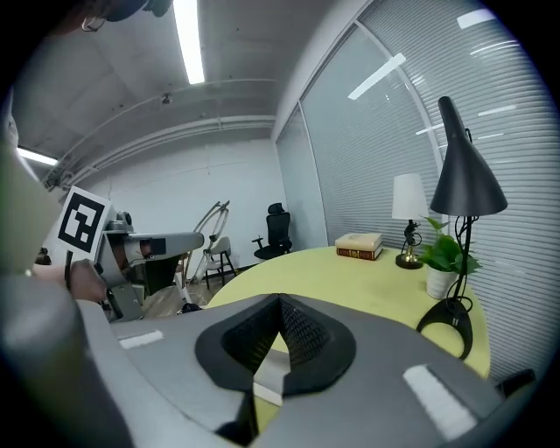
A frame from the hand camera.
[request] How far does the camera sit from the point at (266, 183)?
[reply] Approx. 8.3 feet.
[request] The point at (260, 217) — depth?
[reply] Approx. 8.3 feet.
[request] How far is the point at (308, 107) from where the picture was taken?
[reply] Approx. 3.9 feet.
